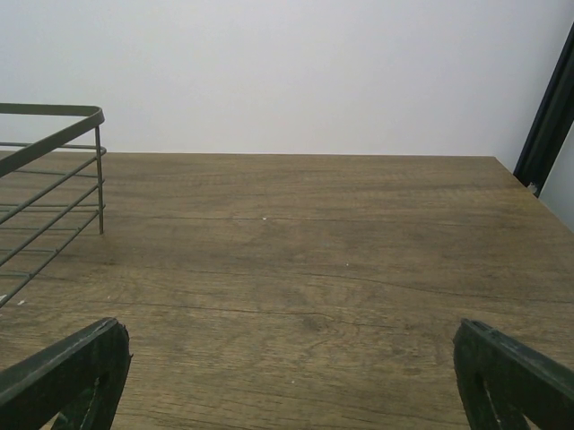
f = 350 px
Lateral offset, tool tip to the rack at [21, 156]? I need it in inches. left: 6.7 in
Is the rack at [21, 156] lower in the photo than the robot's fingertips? no
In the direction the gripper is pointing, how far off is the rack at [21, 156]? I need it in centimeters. approximately 14.0 cm
